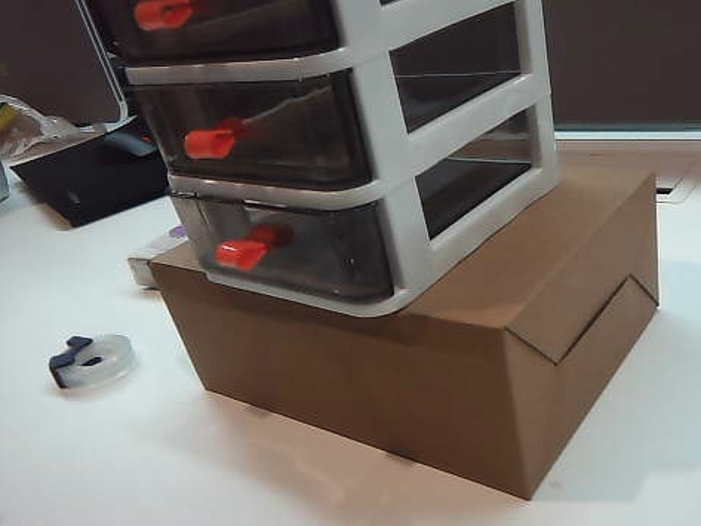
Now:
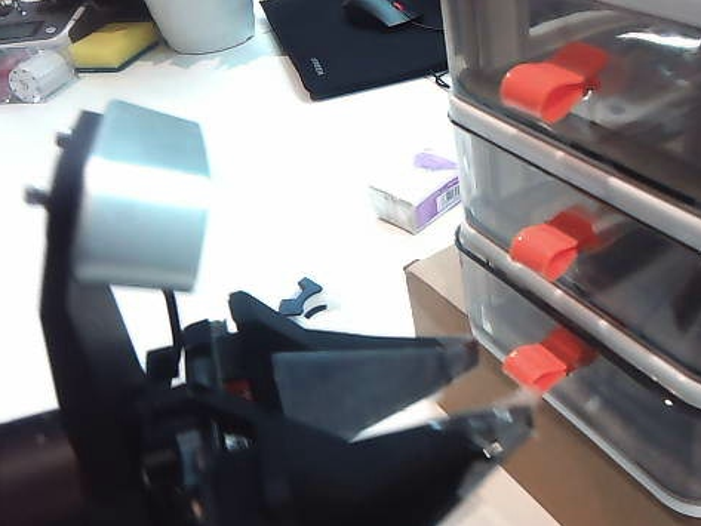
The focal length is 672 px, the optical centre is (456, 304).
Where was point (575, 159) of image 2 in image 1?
[207, 64]
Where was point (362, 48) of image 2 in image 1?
[116, 176]
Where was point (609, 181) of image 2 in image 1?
[228, 66]
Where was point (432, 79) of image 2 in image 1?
hidden
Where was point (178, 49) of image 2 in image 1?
out of view
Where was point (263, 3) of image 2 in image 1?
[14, 168]
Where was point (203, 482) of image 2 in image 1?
moved
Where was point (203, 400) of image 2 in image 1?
moved
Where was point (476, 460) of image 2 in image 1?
moved
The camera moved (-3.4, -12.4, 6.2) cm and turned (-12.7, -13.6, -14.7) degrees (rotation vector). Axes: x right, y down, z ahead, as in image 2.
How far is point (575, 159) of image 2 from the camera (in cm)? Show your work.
Same point in image 1: (207, 64)
Lens distortion: small
With the camera's turn undone = (207, 64) rotated by (12.7, 13.6, 14.7) degrees = (449, -144)
Shift in y = -144 − 159 = -303 px
Pixels from centre = -144 − 304 = -448 px
Depth = (focal length × move down − pixels from centre × move ahead) ÷ shift = (672 × (-12.4) − (-448) × 6.2) ÷ (-303) = (-8332.8 − (-2777.6)) ÷ (-303) = -5555.2 ÷ (-303) = 18.3 cm
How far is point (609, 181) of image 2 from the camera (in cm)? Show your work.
Same point in image 1: (228, 66)
Lens distortion: small
With the camera's turn undone = (228, 66) rotated by (12.7, 13.6, 14.7) degrees = (470, -139)
Shift in y = -139 − 181 = -320 px
Pixels from centre = -139 − 304 = -443 px
Depth = (focal length × move down − pixels from centre × move ahead) ÷ shift = (672 × (-12.4) − (-443) × 6.2) ÷ (-320) = (-8332.8 − (-2746.6)) ÷ (-320) = -5586.2 ÷ (-320) = 17.5 cm
